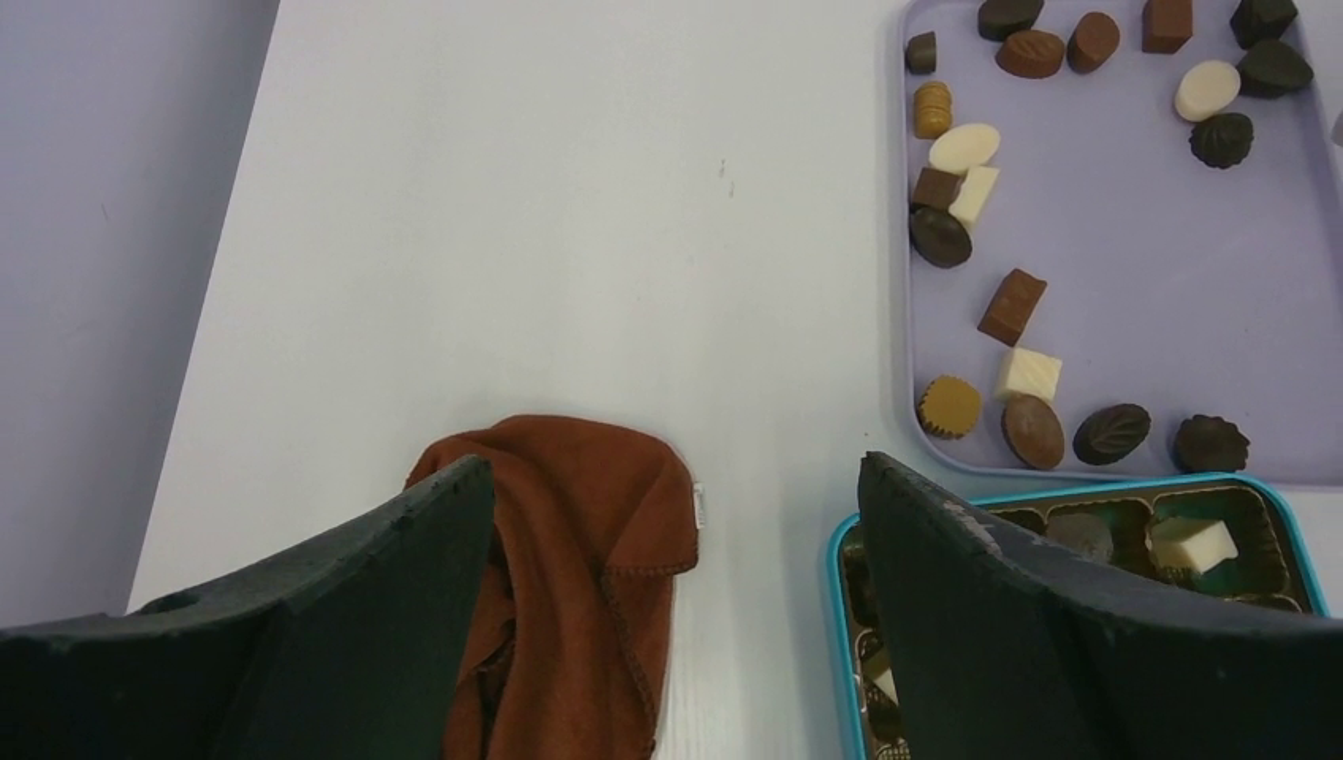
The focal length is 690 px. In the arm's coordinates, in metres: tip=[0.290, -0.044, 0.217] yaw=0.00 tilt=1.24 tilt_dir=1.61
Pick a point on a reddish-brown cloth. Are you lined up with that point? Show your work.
Reddish-brown cloth: at (561, 673)
Where the gripper would land if lowered straight down: (729, 561)
Offset right in the image ≈ -0.075 m
Offset up in the image ≈ -0.051 m
Image right, in the arm's axes = (cos(yaw), sin(yaw)) = (cos(0.00), sin(0.00)) = (1.000, 0.000)
Image up, in the arm's axes = (-sin(yaw), cos(yaw)) = (0.000, 1.000)
Move = offset right × image right + offset up × image up = -0.075 × (1.000, 0.000) + (-0.051) × (0.000, 1.000) = (-0.075, -0.051) m
New position = tip + move = (0.290, -0.044) + (-0.075, -0.051) = (0.215, -0.095) m
Length of the move = √((-0.075)² + (-0.051)²) = 0.091 m
Lined up (within 0.02 m)? 0.091 ≥ 0.02, so no
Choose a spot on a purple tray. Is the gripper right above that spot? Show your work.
Purple tray: at (1187, 320)
Where the gripper would land if lowered straight down: (729, 561)
Offset right in the image ≈ 0.239 m
Offset up in the image ≈ 0.113 m
Image right, in the arm's axes = (cos(yaw), sin(yaw)) = (cos(0.00), sin(0.00)) = (1.000, 0.000)
Image up, in the arm's axes = (-sin(yaw), cos(yaw)) = (0.000, 1.000)
Move = offset right × image right + offset up × image up = 0.239 × (1.000, 0.000) + 0.113 × (0.000, 1.000) = (0.239, 0.113) m
New position = tip + move = (0.290, -0.044) + (0.239, 0.113) = (0.529, 0.069) m
Length of the move = √(0.239² + 0.113²) = 0.264 m
Lined up (within 0.02 m)? 0.264 ≥ 0.02, so no
